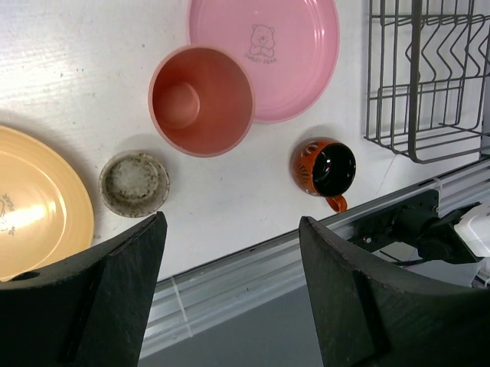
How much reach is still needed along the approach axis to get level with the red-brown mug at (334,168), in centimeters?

It's 21.0 cm.

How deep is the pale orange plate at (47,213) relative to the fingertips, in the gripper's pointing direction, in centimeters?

That'd be 9.7 cm.

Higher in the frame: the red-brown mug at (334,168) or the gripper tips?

The red-brown mug at (334,168) is higher in the frame.

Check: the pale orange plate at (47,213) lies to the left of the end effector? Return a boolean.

true

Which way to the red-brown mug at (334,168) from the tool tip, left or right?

The answer is right.

